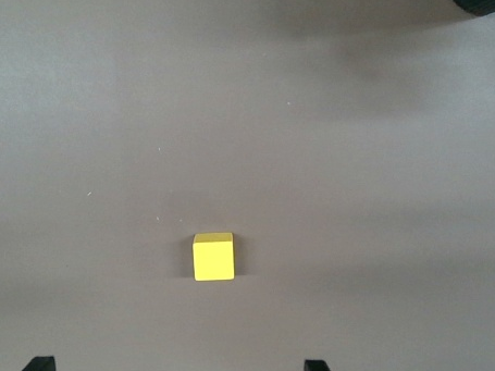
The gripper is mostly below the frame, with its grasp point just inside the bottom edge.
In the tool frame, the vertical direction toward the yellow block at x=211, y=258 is down.
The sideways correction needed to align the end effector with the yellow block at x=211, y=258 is 14 millimeters to the right.
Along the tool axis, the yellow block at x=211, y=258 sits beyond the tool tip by 355 millimeters.
